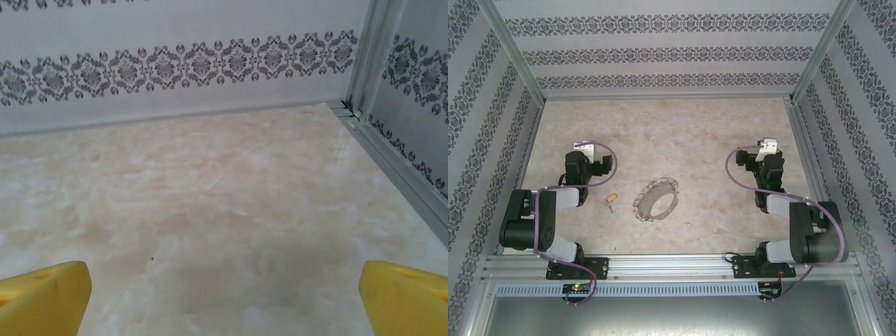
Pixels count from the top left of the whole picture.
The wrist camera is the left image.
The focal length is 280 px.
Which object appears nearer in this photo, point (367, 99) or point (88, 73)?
point (88, 73)

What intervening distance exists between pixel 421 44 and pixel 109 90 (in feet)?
1.544

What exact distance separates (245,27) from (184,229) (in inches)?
12.70

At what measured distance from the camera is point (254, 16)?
414 millimetres

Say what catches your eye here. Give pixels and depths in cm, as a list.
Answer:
- table [211,211]: 30.4 cm

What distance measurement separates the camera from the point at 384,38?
42.7cm

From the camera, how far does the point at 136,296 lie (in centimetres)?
23.5

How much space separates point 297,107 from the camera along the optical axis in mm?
468

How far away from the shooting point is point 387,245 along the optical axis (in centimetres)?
25.9

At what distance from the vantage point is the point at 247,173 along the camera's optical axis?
13.67 inches

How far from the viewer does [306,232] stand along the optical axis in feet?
0.903

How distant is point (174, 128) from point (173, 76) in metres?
0.090

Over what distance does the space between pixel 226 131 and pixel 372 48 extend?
277 millimetres

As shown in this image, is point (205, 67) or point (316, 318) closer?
point (316, 318)

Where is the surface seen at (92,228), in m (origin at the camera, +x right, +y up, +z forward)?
(-0.142, -0.062, 0.294)

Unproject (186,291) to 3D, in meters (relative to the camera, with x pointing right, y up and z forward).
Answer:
(-0.032, -0.104, 0.236)

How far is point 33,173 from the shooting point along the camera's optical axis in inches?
14.63

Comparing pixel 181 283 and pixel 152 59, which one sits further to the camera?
pixel 152 59
